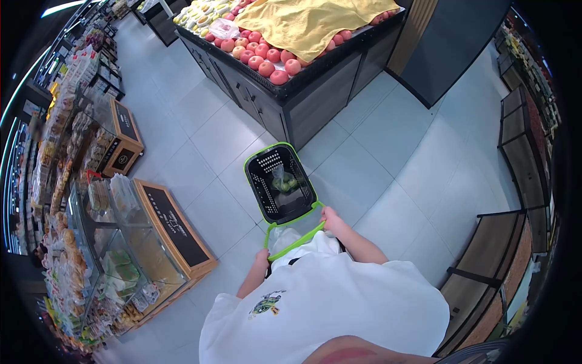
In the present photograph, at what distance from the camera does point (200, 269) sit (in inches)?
45.97

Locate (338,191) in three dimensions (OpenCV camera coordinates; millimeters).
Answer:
(514, 185, 1646)

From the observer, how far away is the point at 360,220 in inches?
61.76

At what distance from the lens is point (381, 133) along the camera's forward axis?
1.57 meters

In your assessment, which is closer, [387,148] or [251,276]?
[251,276]

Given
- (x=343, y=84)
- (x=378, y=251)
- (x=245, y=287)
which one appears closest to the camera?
(x=378, y=251)

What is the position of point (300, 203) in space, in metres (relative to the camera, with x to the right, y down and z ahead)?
(0.152, 0.273, 1.538)

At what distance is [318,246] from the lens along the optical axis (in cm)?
58.0

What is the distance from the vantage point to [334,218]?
644 millimetres

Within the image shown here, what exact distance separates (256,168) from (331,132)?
2.612 feet

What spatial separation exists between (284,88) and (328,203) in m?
1.16

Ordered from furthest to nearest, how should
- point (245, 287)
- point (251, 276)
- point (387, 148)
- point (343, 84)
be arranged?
point (387, 148) → point (343, 84) → point (251, 276) → point (245, 287)

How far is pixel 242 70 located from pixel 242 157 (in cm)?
92.9

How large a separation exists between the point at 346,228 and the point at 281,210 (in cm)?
95.2

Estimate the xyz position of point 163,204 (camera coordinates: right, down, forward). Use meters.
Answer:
(-1.652, 0.460, 2.194)

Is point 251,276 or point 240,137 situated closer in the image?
point 251,276

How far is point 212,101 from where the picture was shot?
1864 mm

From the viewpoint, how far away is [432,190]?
1.35 metres

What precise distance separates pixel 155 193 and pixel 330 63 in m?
2.46

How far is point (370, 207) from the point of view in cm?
155.5

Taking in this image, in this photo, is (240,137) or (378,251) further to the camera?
(240,137)

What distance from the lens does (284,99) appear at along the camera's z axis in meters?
0.85

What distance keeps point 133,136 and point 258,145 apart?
1.64m
